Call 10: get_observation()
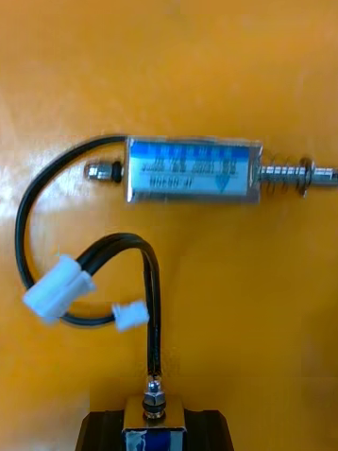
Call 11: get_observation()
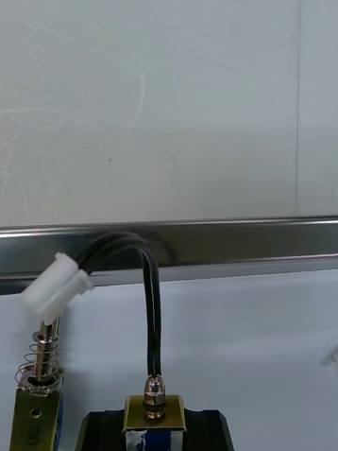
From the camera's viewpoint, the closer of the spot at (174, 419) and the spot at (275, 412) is the spot at (174, 419).
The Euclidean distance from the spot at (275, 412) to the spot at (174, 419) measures 71 mm.
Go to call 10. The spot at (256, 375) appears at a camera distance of 105 mm.
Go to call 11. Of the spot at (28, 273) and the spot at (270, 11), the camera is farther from the spot at (270, 11).
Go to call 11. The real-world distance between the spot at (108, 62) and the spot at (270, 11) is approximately 58 mm.
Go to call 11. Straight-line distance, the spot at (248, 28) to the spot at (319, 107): 37 mm.
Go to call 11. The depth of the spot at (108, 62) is 120 mm.
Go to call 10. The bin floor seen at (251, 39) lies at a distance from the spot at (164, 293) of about 69 mm.
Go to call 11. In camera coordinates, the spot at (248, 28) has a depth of 128 mm.
